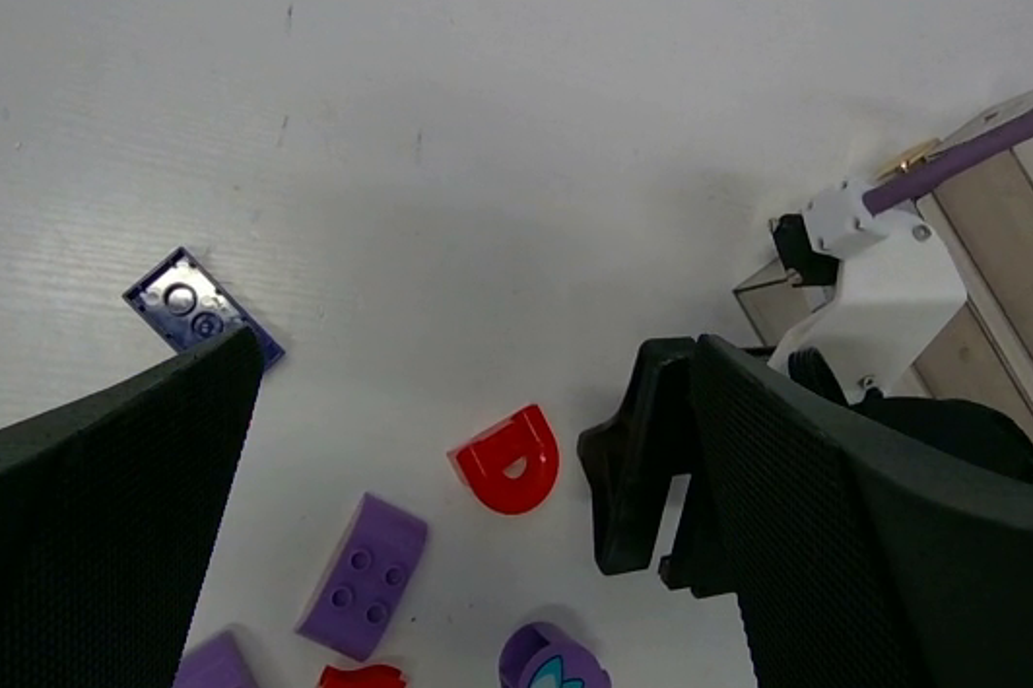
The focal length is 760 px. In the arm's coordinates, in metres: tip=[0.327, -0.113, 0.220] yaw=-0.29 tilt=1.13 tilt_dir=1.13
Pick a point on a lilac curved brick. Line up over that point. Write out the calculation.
Lilac curved brick: pixel (550, 673)
Spot straight below the gripper: (358, 393)
Offset right in the picture ≈ 0.081 m
Offset up in the picture ≈ -0.115 m
Picture right, in the arm's axes = (cos(yaw), sin(yaw)) = (cos(-0.29), sin(-0.29)) = (0.958, -0.286)
Picture up, in the arm's axes = (-sin(yaw), cos(yaw)) = (0.286, 0.958)
Move = offset right × picture right + offset up × picture up = 0.081 × (0.958, -0.286) + (-0.115) × (0.286, 0.958) = (0.045, -0.133) m
Target = tip + move = (0.327, -0.113) + (0.045, -0.133) = (0.372, -0.246) m
Length of the move = √(0.045² + (-0.133)²) = 0.140 m
Lined up already (within 0.02 m)? 0.140 ≥ 0.02, so no
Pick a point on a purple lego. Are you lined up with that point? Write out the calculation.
Purple lego: pixel (377, 556)
Spot straight below the gripper: (358, 393)
Offset right in the picture ≈ 0.009 m
Offset up in the picture ≈ -0.067 m
Picture right, in the arm's axes = (cos(yaw), sin(yaw)) = (cos(-0.29), sin(-0.29)) = (0.958, -0.286)
Picture up, in the arm's axes = (-sin(yaw), cos(yaw)) = (0.286, 0.958)
Move = offset right × picture right + offset up × picture up = 0.009 × (0.958, -0.286) + (-0.067) × (0.286, 0.958) = (-0.011, -0.067) m
Target = tip + move = (0.327, -0.113) + (-0.011, -0.067) = (0.316, -0.180) m
Length of the move = √((-0.011)² + (-0.067)²) = 0.068 m
Lined up (within 0.02 m)? 0.068 ≥ 0.02, so no
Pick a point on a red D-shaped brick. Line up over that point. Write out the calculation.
Red D-shaped brick: pixel (525, 440)
Spot straight below the gripper: (358, 393)
Offset right in the picture ≈ 0.075 m
Offset up in the picture ≈ -0.019 m
Picture right, in the arm's axes = (cos(yaw), sin(yaw)) = (cos(-0.29), sin(-0.29)) = (0.958, -0.286)
Picture up, in the arm's axes = (-sin(yaw), cos(yaw)) = (0.286, 0.958)
Move = offset right × picture right + offset up × picture up = 0.075 × (0.958, -0.286) + (-0.019) × (0.286, 0.958) = (0.066, -0.040) m
Target = tip + move = (0.327, -0.113) + (0.066, -0.040) = (0.393, -0.153) m
Length of the move = √(0.066² + (-0.040)²) = 0.077 m
Lined up already (within 0.02 m)? 0.077 ≥ 0.02, so no
